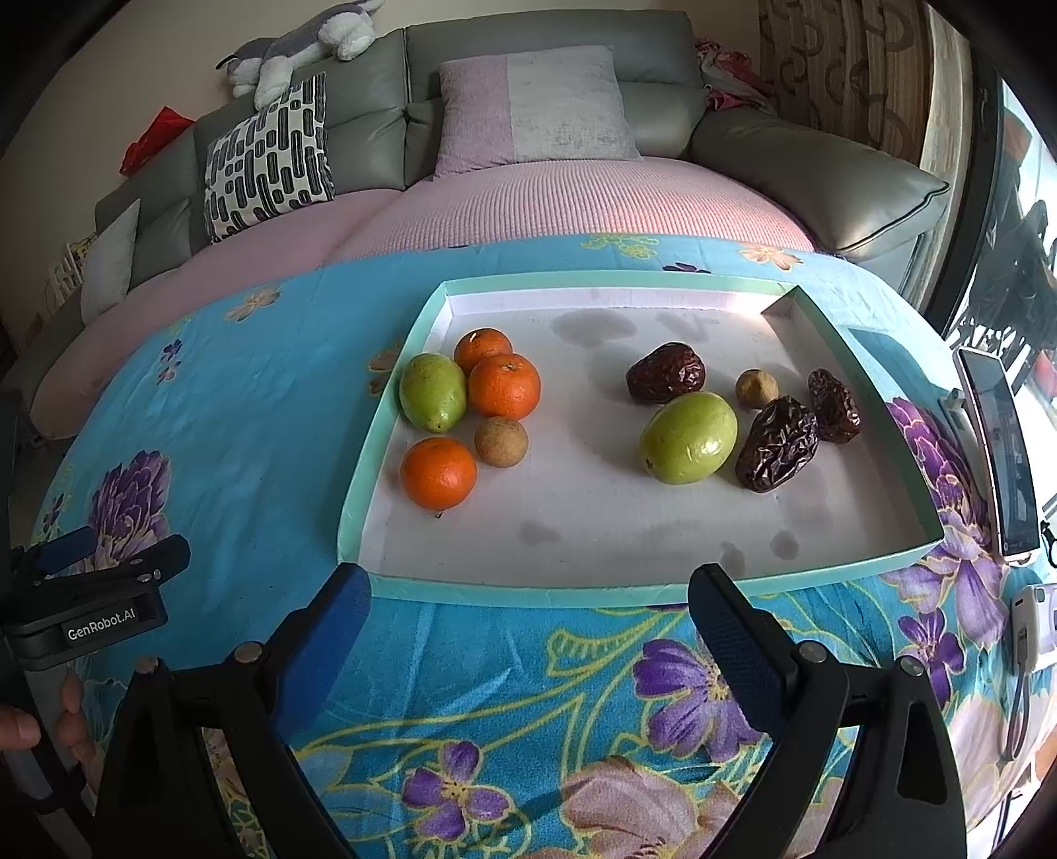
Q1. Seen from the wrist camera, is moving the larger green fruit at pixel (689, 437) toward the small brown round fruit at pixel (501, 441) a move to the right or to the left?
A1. left

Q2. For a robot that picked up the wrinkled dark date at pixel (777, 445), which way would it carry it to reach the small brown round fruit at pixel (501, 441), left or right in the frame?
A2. left

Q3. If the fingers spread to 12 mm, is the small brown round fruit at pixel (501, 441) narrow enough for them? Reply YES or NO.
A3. NO.

